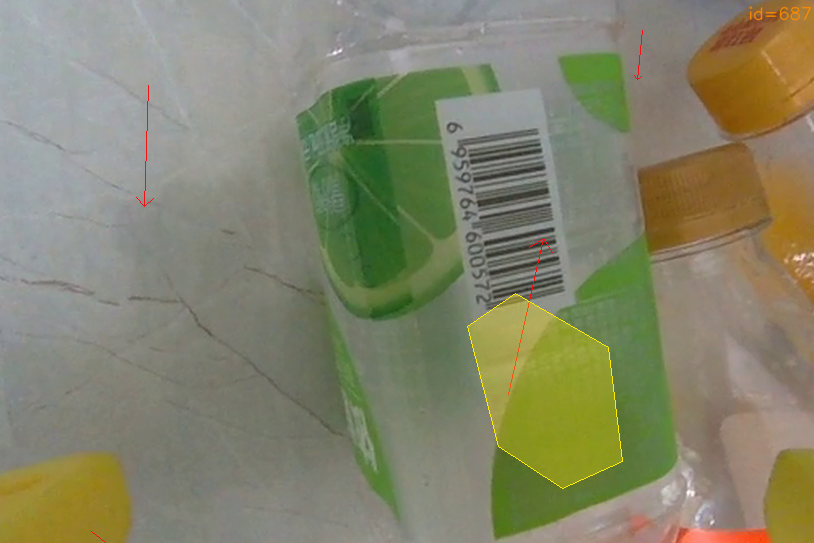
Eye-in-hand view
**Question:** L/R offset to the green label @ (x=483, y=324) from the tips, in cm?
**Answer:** Right 0.6 centimeters.

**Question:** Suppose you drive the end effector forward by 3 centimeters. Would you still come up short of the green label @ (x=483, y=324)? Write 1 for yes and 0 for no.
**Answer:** 0

